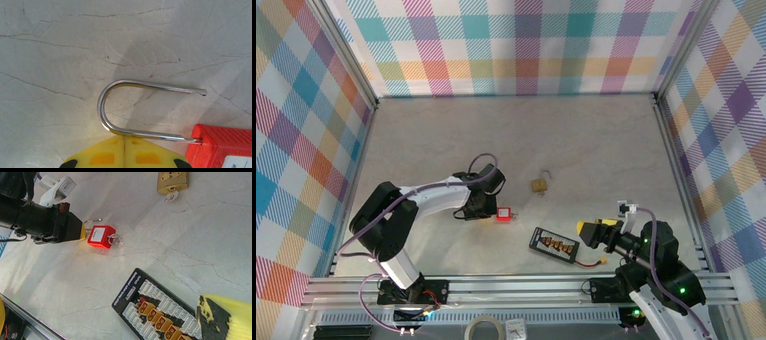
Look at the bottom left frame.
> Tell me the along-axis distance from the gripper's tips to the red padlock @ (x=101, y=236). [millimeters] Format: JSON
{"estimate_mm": 260}
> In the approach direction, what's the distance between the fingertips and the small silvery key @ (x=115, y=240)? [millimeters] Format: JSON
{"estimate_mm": 260}
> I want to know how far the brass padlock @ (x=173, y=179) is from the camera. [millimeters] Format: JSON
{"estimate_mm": 322}
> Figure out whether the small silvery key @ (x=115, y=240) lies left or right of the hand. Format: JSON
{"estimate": "right"}
